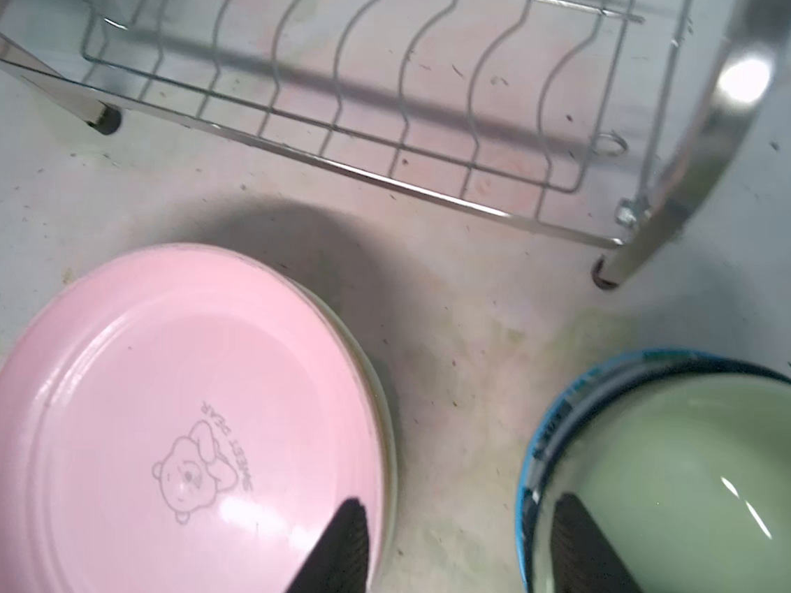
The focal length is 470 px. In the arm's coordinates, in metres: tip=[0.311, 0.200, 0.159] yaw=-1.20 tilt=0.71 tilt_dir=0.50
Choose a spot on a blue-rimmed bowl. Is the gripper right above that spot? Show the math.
Blue-rimmed bowl: pixel (532, 467)
Going straight down, the gripper lands at: (481, 434)
Gap right in the image ~ 0.022 m
Gap up in the image ~ -0.004 m
Image right, in the arm's axes = (cos(yaw), sin(yaw)) = (cos(-1.20), sin(-1.20)) = (0.362, -0.932)
Image up, in the arm's axes = (-sin(yaw), cos(yaw)) = (0.932, 0.362)
Move = gap right * image right + gap up * image up = 0.022 * (0.362, -0.932) + (-0.004) * (0.932, 0.362) = (0.004, -0.022) m
Target = tip + move = (0.311, 0.200) + (0.004, -0.022) = (0.315, 0.178) m
Length of the move = sqrt(0.004**2 + (-0.022)**2) = 0.022 m
Lined up (within 0.02 m)? 0.022 >= 0.02, so no
